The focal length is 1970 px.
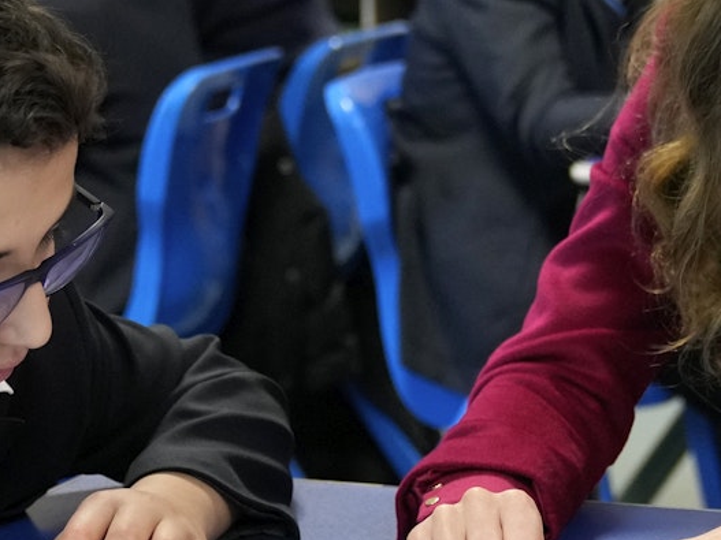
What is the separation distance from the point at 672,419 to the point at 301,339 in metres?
1.12

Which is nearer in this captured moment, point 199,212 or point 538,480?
point 538,480

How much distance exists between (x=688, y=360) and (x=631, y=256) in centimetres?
10

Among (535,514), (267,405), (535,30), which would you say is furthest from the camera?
(535,30)

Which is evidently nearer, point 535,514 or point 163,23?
point 535,514

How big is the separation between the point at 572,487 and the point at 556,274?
22 centimetres

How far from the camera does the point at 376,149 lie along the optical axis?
9.40ft

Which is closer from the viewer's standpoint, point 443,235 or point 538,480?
point 538,480

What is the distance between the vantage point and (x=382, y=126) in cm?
299

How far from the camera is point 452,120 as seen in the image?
2.93m

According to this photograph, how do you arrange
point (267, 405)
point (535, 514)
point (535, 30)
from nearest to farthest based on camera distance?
point (535, 514)
point (267, 405)
point (535, 30)

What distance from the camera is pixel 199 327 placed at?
127 inches

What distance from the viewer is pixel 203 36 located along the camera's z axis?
3926mm

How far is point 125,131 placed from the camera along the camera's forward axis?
126 inches

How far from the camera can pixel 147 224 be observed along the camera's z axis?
9.88 ft

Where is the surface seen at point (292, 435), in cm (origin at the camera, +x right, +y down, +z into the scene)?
(-5, 12, 146)

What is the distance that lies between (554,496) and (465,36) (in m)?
1.64

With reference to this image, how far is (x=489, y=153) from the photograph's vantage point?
115 inches

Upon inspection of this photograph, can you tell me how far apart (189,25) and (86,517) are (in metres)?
2.14

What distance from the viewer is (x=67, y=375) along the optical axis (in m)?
1.37

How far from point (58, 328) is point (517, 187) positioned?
1.59 m

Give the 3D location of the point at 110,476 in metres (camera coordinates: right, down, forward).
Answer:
(-0.18, 0.15, 1.46)

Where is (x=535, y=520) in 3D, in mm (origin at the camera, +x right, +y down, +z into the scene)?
(110, 157, 1234)
